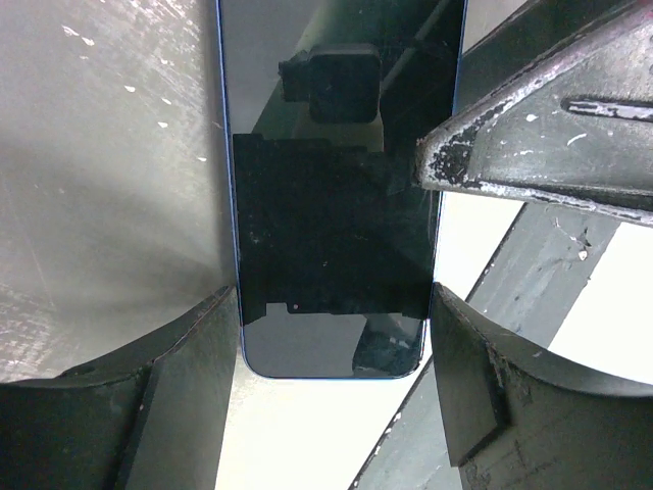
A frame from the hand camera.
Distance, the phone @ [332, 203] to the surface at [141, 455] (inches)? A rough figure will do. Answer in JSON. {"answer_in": 3}
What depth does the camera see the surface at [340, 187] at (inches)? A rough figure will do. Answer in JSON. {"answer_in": 5}
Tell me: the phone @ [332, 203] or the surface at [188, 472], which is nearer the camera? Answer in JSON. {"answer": "surface at [188, 472]"}
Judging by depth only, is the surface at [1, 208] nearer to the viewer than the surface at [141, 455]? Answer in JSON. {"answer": false}
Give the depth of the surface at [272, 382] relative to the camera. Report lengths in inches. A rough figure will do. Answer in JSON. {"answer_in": 7}
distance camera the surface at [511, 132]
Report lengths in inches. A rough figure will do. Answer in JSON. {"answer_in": 4}
